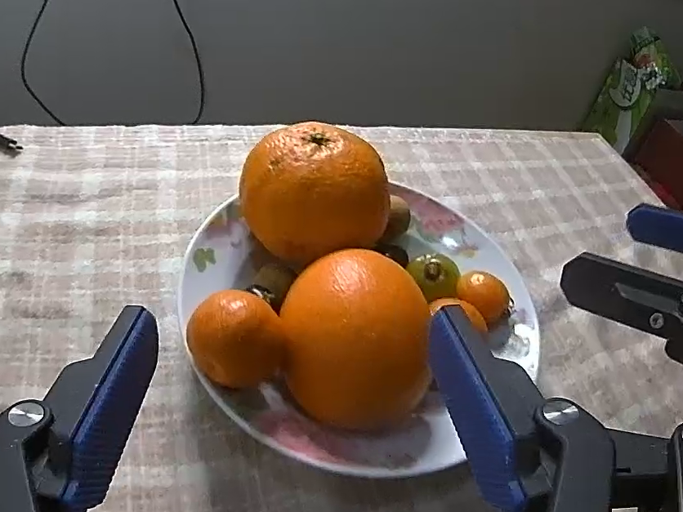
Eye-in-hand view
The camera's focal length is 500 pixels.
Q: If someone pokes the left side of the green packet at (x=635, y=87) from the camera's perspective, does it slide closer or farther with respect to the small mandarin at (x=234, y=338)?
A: farther
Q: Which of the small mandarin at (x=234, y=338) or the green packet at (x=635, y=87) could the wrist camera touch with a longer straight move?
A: the green packet
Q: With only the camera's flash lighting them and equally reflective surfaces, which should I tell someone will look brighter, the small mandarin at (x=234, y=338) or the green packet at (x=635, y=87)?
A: the small mandarin
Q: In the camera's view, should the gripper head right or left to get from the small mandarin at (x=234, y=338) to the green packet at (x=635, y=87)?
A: right
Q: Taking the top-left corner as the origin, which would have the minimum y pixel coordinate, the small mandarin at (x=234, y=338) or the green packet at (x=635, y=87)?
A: the green packet
